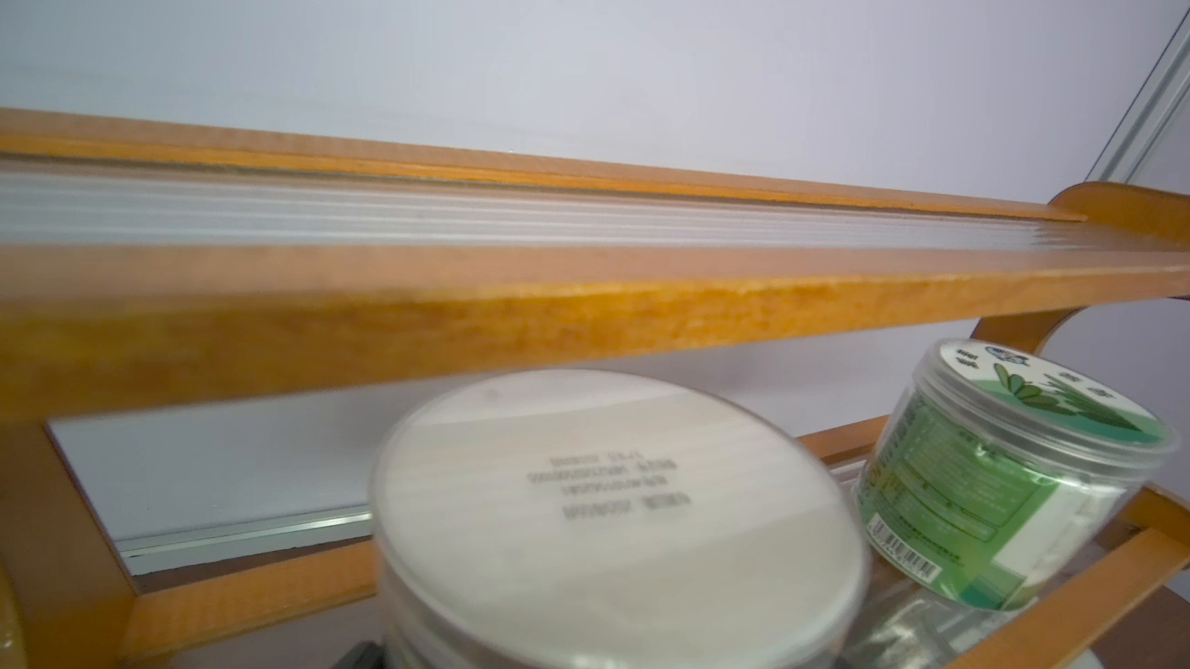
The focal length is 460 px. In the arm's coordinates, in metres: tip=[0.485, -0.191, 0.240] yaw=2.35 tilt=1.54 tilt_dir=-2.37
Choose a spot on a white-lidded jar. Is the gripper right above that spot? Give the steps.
White-lidded jar: pixel (611, 534)
Where the gripper would land: (587, 651)
Offset right in the picture ~ 0.000 m
Offset up in the picture ~ -0.003 m
Picture right, in the arm's axes = (cos(yaw), sin(yaw)) = (cos(2.35), sin(2.35)) = (-0.703, 0.711)
Picture up, in the arm's axes = (-sin(yaw), cos(yaw)) = (-0.711, -0.703)
Move = offset right * picture right + offset up * picture up = 0.000 * (-0.703, 0.711) + (-0.003) * (-0.711, -0.703) = (0.002, 0.002) m
Goal = tip + move = (0.485, -0.191) + (0.002, 0.002) = (0.487, -0.189) m
Distance to move = sqrt(0.002**2 + 0.002**2) = 0.003 m
Lined up (within 0.02 m)? 0.003 < 0.02, so yes
